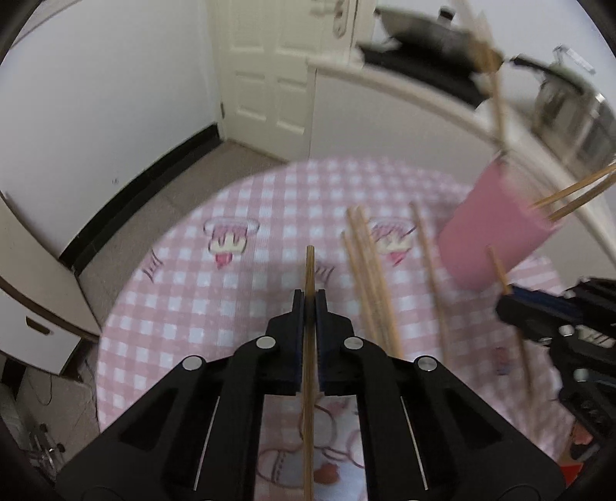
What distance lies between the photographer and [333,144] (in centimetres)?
49.8

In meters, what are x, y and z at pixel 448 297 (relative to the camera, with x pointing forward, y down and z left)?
(0.183, 0.054, -0.124)

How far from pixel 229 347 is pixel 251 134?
1.434 meters

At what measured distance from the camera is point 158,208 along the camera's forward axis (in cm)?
112.0

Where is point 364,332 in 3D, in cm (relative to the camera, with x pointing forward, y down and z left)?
(16.5, 7.1, -4.0)

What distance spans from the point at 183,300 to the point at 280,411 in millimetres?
114

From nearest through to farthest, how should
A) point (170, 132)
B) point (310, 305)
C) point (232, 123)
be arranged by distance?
1. point (310, 305)
2. point (170, 132)
3. point (232, 123)

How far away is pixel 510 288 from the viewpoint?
9.8 centimetres

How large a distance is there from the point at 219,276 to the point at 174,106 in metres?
1.415

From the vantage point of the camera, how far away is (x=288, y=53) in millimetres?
829

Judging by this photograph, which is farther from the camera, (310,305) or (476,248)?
(476,248)

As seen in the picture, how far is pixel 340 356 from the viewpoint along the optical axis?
0.244 ft

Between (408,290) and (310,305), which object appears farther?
(408,290)

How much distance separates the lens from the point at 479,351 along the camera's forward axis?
0.502 ft

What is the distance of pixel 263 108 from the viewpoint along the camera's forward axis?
115.7cm

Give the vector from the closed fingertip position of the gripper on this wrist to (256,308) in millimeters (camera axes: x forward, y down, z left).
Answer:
(41, 19, 40)

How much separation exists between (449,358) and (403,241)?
0.383ft

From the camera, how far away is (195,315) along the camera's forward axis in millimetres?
164

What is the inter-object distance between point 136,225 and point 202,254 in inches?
47.63

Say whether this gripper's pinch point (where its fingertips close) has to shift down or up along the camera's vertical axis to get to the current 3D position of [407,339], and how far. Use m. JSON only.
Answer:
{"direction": "down", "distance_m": 0.045}

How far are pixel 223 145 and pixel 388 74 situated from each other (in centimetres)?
137.5

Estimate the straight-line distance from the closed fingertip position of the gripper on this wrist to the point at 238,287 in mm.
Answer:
75

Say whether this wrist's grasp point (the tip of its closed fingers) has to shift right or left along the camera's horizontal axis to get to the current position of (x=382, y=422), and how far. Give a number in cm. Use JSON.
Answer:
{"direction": "right", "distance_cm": 1.8}

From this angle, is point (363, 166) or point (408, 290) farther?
point (363, 166)

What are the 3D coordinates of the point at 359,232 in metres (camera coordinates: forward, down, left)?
(0.217, -0.004, -0.046)

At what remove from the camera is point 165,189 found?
3.953 ft

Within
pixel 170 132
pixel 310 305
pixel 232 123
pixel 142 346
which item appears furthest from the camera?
pixel 232 123
